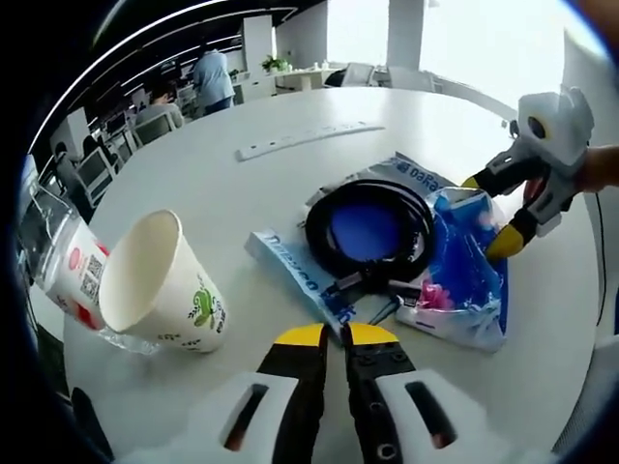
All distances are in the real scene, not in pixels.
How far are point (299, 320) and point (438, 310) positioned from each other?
9.6 centimetres

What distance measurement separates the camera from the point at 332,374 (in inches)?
4.24

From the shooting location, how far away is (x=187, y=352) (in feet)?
0.36

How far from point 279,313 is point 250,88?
2.98m

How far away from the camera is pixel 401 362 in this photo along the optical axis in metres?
0.07

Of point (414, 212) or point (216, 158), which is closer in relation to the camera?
point (414, 212)

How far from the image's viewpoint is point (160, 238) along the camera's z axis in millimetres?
95

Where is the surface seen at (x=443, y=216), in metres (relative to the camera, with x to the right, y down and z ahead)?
(0.105, -0.020, 0.167)

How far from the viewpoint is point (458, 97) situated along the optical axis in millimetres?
1506

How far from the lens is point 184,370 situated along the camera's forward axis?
9.9cm

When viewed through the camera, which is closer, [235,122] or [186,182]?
[186,182]

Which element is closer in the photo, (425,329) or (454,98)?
(425,329)

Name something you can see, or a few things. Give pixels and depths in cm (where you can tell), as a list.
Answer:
- long white power strip [309,140]: 32.2 cm
- crumpled blue tissue pack [464,266]: 13.3 cm
- black cable coil [368,227]
- flat blue-and-white packet [298,275]: 14.4 cm
- plastic bottle [58,261]
- paper cup [155,290]

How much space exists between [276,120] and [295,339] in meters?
0.48

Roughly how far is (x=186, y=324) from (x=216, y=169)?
0.885 ft

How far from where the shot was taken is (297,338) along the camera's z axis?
89 millimetres

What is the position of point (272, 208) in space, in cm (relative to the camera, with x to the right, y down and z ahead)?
(-6.0, -3.1, 20.8)

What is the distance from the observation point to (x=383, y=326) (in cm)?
12.8
